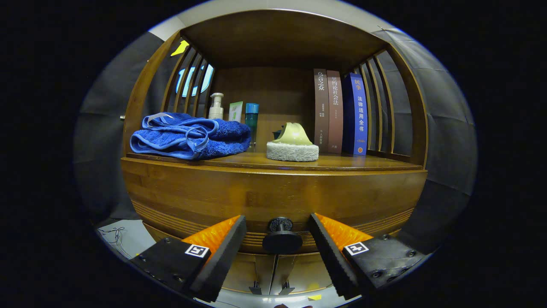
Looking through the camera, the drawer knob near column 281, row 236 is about 0.104 m away.
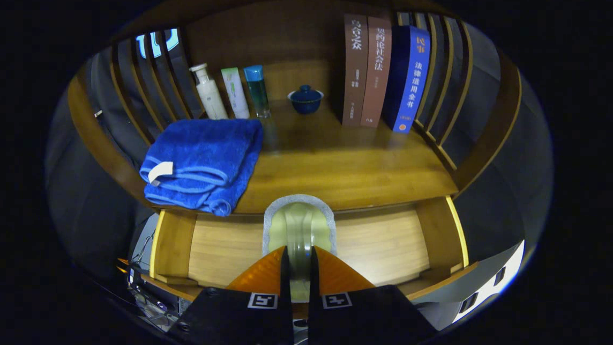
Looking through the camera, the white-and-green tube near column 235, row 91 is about 0.308 m away.
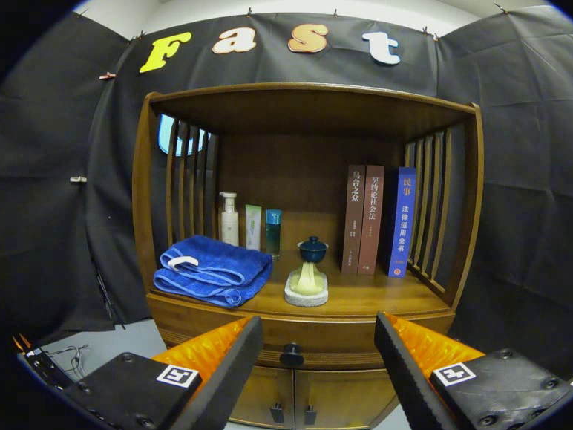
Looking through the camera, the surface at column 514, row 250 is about 0.544 m away.
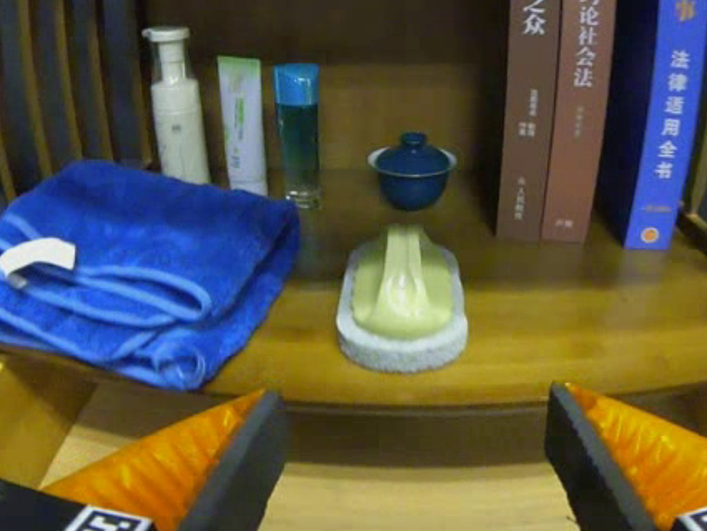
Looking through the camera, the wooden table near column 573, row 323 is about 0.316 m away.
